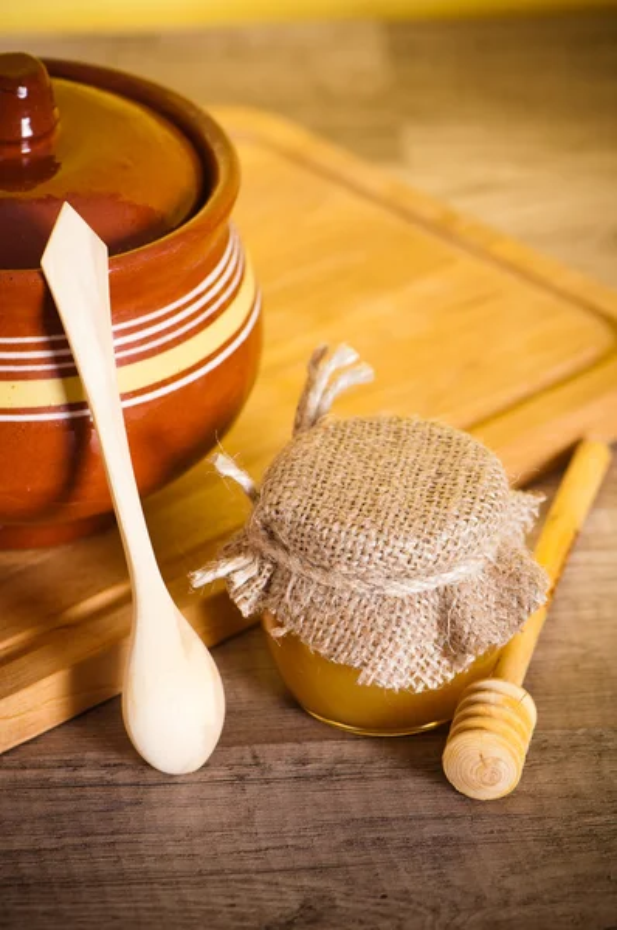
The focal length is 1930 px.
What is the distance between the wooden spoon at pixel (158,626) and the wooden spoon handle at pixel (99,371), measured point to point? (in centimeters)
That's roughly 8.1 centimeters.

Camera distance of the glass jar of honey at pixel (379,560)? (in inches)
Looks like 22.5 inches.

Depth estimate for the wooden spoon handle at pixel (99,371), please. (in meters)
About 0.589 meters.

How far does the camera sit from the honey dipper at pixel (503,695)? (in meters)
It's about 0.592 meters away.

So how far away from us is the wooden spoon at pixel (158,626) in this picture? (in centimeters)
Roughly 59.4 centimeters from the viewpoint.

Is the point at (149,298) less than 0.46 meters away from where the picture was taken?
nope

